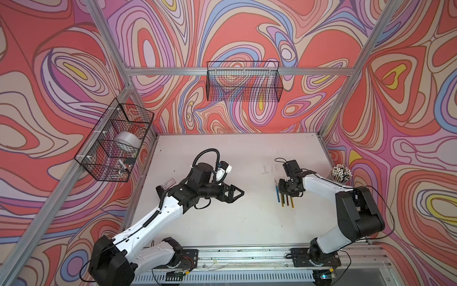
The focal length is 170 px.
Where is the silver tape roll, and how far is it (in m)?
(130, 142), 0.739 m
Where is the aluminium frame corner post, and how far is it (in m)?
(154, 132), 1.223 m
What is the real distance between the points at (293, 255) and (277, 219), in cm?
16.2
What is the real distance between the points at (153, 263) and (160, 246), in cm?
6.2
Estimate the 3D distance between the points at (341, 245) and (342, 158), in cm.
62.3
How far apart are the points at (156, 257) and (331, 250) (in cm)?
58.8
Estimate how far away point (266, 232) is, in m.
0.823
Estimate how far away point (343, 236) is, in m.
0.494
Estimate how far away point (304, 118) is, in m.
1.180
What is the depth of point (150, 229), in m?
0.450
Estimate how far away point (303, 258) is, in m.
0.746
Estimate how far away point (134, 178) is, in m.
1.019
